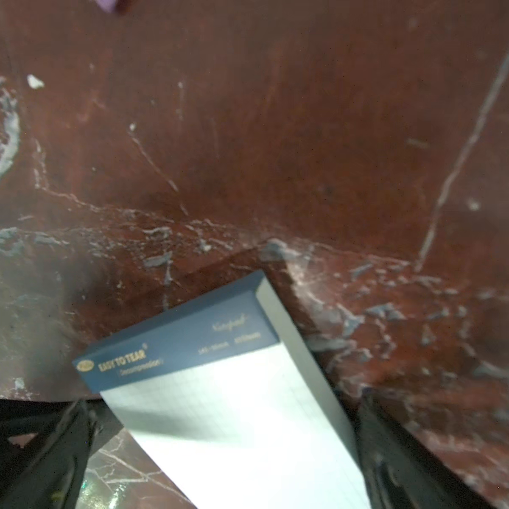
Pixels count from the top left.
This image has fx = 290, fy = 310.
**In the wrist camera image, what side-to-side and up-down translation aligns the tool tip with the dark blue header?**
left 2 mm, up 33 mm

